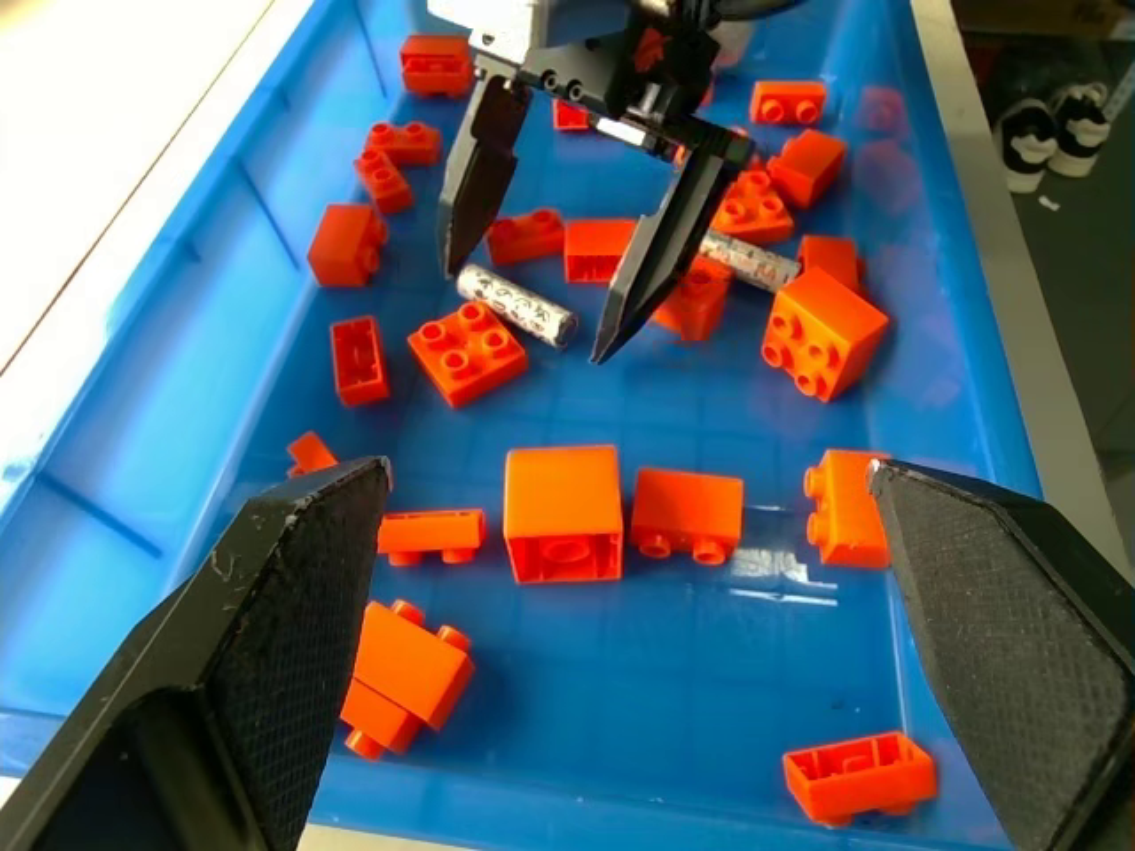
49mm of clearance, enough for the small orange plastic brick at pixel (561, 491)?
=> yep
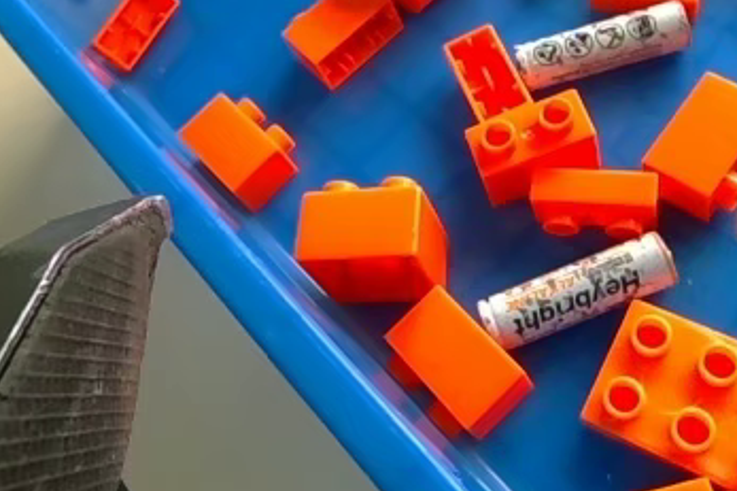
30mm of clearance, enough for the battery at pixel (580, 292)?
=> yep
